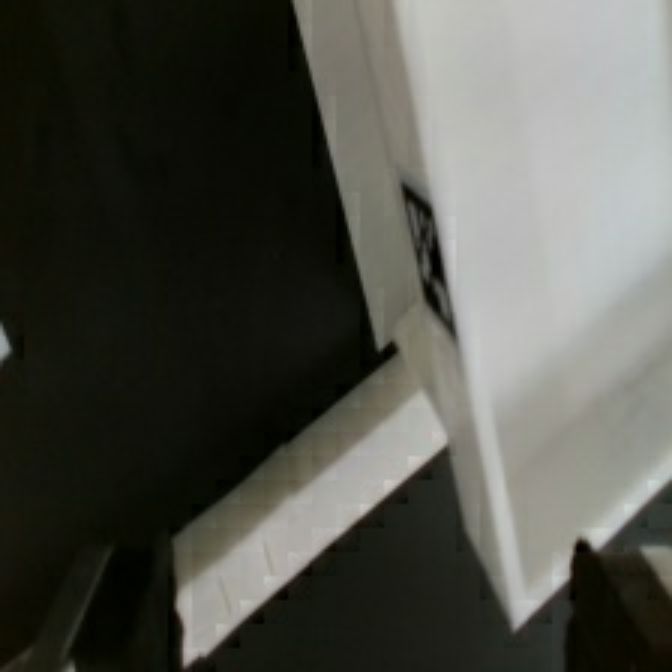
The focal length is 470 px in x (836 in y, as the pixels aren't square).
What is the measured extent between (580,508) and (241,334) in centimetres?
14.2

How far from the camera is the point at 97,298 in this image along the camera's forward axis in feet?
0.653

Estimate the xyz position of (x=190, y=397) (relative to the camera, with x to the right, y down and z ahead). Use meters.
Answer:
(-0.068, 0.017, 0.215)

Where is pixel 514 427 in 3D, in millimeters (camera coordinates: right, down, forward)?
(54, 17, 149)

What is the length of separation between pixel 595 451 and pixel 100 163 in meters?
0.188

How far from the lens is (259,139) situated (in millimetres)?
203

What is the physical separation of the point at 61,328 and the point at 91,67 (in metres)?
0.062

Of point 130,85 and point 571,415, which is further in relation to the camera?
point 130,85

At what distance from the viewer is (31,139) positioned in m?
0.184

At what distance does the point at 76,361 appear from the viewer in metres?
0.201

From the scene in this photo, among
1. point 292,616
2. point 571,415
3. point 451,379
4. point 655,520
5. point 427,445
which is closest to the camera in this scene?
point 451,379

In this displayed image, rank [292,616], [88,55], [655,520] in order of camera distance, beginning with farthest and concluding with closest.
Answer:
[655,520], [292,616], [88,55]

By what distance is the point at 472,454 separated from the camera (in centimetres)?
12.4

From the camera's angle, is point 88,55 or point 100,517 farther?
point 100,517

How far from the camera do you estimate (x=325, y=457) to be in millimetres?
210

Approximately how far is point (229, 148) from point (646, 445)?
162 millimetres

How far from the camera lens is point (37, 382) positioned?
0.654 feet

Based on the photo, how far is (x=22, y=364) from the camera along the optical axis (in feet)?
0.645

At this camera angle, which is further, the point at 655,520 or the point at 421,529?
the point at 655,520

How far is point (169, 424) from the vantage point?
215mm

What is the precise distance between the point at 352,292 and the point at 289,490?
59 millimetres

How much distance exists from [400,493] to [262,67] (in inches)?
5.35

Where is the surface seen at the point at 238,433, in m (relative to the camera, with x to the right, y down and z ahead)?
(-0.048, 0.027, 0.223)
